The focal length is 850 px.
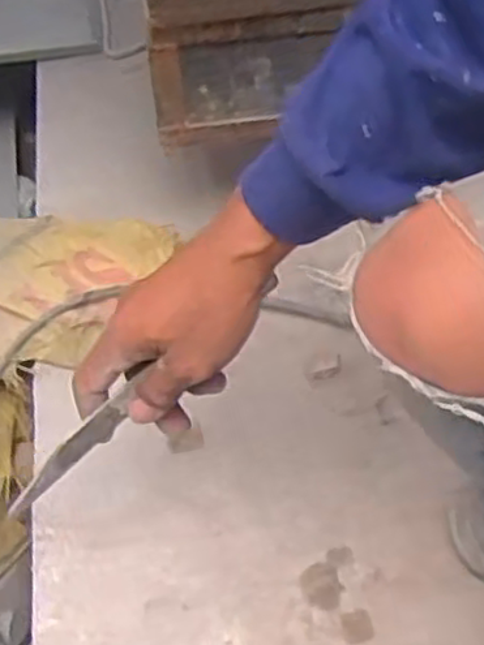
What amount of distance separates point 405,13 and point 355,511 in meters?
0.47

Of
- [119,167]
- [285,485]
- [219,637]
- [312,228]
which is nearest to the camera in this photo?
[312,228]

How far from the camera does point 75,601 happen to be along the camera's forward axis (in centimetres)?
68.9

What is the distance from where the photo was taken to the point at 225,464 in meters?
0.77

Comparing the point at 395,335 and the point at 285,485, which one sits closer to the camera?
the point at 395,335

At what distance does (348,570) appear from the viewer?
0.71m

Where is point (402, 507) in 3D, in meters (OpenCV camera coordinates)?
(0.140, 0.162, 0.752)

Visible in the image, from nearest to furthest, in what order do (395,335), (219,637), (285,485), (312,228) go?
(395,335)
(312,228)
(219,637)
(285,485)

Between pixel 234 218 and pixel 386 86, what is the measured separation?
0.346 ft

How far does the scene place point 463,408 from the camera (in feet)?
1.26

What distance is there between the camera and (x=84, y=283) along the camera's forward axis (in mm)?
837

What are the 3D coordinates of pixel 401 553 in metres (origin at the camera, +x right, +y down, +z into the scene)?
(0.133, 0.194, 0.723)

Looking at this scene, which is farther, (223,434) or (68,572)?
(223,434)

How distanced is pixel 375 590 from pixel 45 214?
1.614ft

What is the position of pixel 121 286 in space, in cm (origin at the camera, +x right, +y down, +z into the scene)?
(-11.7, -3.6, 82.0)

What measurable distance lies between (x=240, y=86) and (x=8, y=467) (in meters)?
0.43

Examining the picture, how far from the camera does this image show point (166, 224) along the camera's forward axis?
2.802 ft

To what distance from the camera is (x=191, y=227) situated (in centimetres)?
85.5

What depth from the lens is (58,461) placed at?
0.53 meters

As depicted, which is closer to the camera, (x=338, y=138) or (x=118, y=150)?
(x=338, y=138)

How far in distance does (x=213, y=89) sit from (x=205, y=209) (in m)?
0.18

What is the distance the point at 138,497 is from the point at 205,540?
69 millimetres

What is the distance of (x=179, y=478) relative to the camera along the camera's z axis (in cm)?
75.3
